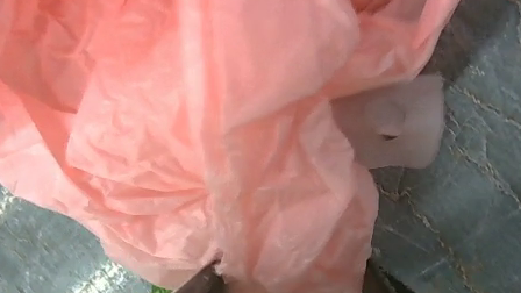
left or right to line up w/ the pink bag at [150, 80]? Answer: Left, I think.
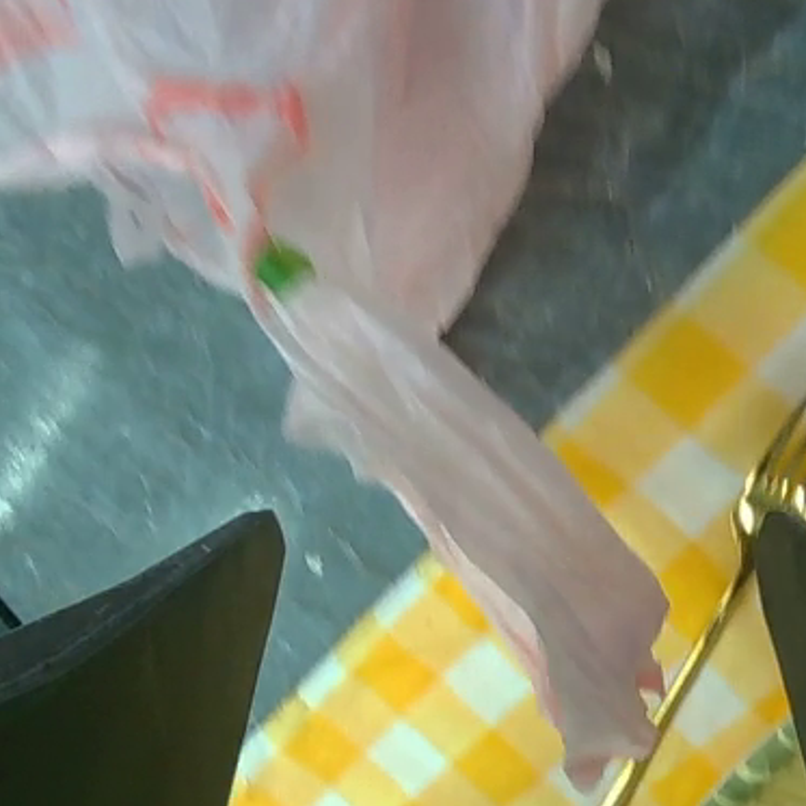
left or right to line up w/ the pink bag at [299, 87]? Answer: Left, I think.
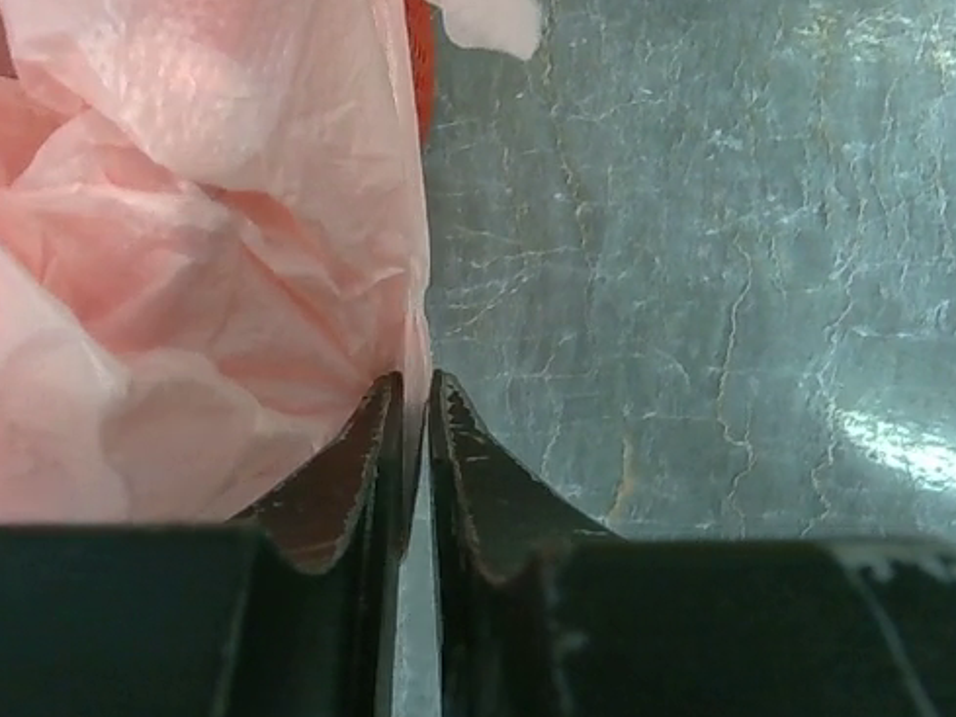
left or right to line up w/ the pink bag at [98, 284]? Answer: Left, I think.
